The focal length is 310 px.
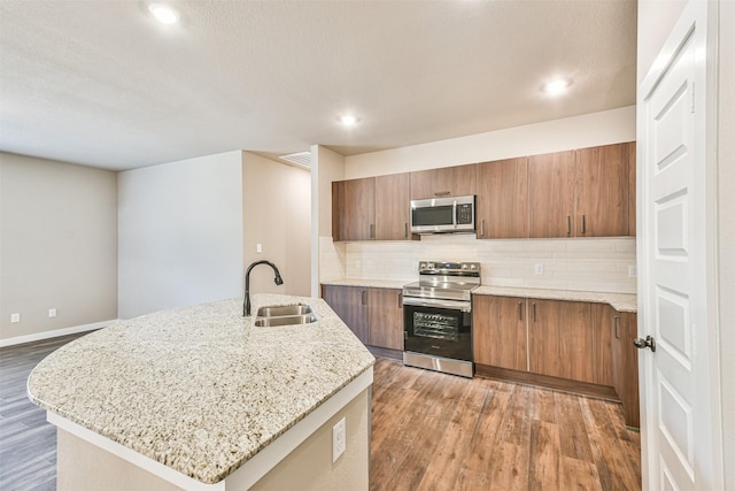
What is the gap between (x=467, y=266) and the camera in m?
3.54

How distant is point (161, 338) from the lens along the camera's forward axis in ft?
4.79

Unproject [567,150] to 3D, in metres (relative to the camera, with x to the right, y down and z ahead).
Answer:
(1.95, -0.93, 3.05)

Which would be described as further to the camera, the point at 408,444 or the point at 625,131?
the point at 625,131

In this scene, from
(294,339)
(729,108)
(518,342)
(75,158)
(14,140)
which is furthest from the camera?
(75,158)

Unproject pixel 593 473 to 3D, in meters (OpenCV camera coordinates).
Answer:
(1.30, 1.31, 1.81)

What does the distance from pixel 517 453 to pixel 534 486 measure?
27 cm

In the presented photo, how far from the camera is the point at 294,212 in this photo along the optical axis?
16.5ft

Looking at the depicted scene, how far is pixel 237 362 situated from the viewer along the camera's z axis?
1.17 m

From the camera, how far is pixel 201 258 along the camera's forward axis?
4477mm

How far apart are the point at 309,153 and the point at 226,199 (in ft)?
4.21

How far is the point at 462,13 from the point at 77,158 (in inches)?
211

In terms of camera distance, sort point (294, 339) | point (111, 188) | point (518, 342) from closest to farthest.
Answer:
1. point (294, 339)
2. point (518, 342)
3. point (111, 188)

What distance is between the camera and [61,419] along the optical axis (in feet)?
3.14

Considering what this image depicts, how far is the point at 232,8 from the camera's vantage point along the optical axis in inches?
65.4

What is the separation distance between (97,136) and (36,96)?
1031mm

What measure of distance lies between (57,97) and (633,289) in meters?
5.30

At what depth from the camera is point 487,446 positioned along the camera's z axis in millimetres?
2061

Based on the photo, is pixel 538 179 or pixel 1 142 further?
pixel 1 142

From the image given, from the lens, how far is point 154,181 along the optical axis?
193 inches

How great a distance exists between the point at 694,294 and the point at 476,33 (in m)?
1.72

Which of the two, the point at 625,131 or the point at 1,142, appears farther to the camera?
the point at 1,142

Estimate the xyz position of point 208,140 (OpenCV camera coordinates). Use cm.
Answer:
(-192, -126, 379)
